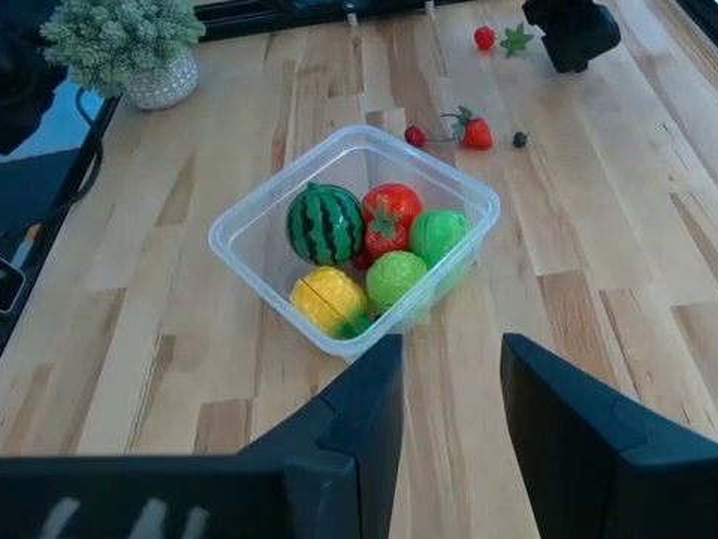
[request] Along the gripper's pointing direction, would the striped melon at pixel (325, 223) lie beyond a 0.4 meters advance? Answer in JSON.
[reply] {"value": false}
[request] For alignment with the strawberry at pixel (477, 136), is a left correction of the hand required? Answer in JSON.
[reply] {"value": false}
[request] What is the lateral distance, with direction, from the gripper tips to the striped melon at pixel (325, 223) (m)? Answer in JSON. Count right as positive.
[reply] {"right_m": -0.08}
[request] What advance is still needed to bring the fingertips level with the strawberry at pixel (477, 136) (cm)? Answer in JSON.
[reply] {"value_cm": 42}
